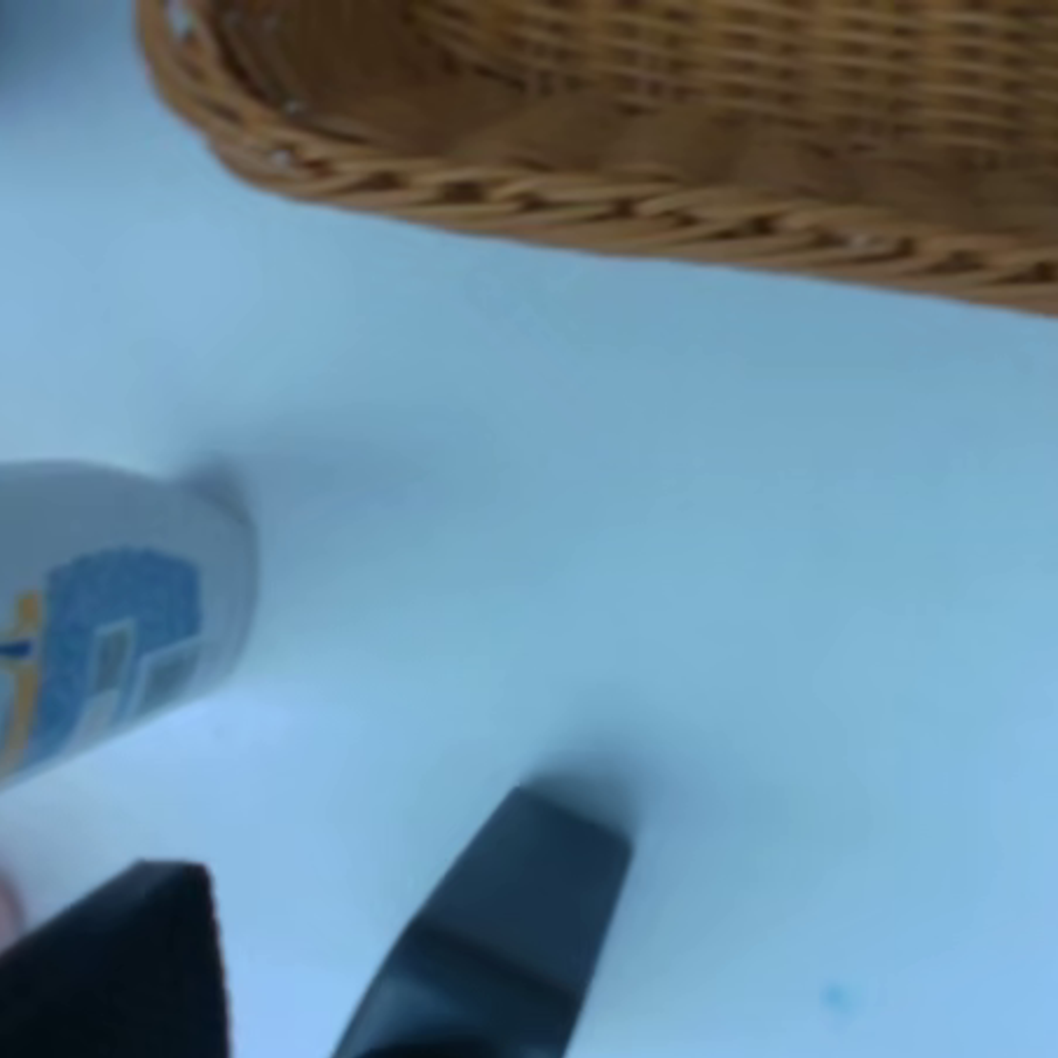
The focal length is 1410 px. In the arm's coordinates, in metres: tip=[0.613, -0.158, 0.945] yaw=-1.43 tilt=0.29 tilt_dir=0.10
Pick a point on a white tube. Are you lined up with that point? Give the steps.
White tube: at (101, 621)
Going straight down, the gripper lands at: (750, 607)
Gap right in the picture ~ -0.118 m
Gap up in the picture ~ 0.007 m
Picture right, in the arm's axes = (cos(yaw), sin(yaw)) = (cos(-1.43), sin(-1.43)) = (0.140, -0.990)
Picture up, in the arm's axes = (-sin(yaw), cos(yaw)) = (0.990, 0.140)
Move = gap right * picture right + gap up * picture up = -0.118 * (0.140, -0.990) + 0.007 * (0.990, 0.140) = (-0.010, 0.118) m
Goal = tip + move = (0.613, -0.158) + (-0.010, 0.118) = (0.603, -0.040) m
Distance to move = sqrt((-0.010)**2 + 0.118**2) = 0.118 m
Lined up (within 0.02 m)? 0.118 >= 0.02, so no
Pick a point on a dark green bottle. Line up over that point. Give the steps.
Dark green bottle: at (473, 984)
Going straight down, the gripper lands at: (750, 607)
Gap right in the picture ~ -0.049 m
Gap up in the picture ~ -0.052 m
Picture right, in the arm's axes = (cos(yaw), sin(yaw)) = (cos(-1.43), sin(-1.43)) = (0.140, -0.990)
Picture up, in the arm's axes = (-sin(yaw), cos(yaw)) = (0.990, 0.140)
Move = gap right * picture right + gap up * picture up = -0.049 * (0.140, -0.990) + (-0.052) * (0.990, 0.140) = (-0.058, 0.041) m
Goal = tip + move = (0.613, -0.158) + (-0.058, 0.041) = (0.555, -0.117) m
Distance to move = sqrt((-0.058)**2 + 0.041**2) = 0.071 m
Lined up already (within 0.02 m)? 0.071 >= 0.02, so no
